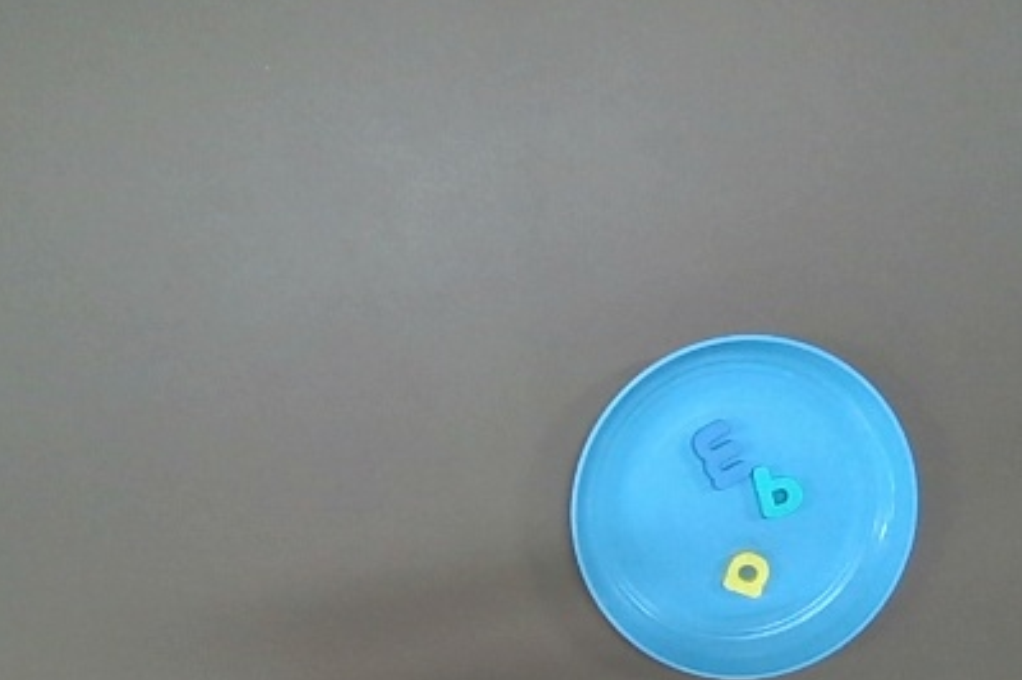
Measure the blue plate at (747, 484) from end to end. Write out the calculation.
True span ≈ 19.6 cm
Opposite edges: (744, 336), (744, 678)
Span in the image = 678 - 336 = 342 px
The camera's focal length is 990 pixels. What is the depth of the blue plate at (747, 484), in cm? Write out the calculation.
Depth = focal length * true span / span in the image = 990 * 19.6 / 342 = 56.7 cm
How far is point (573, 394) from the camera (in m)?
0.568
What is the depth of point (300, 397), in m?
0.561
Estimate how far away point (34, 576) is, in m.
0.567
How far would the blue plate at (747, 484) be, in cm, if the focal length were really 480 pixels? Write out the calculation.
Depth = focal length * true span / span in the image = 480 * 19.6 / 342 = 27.5 cm
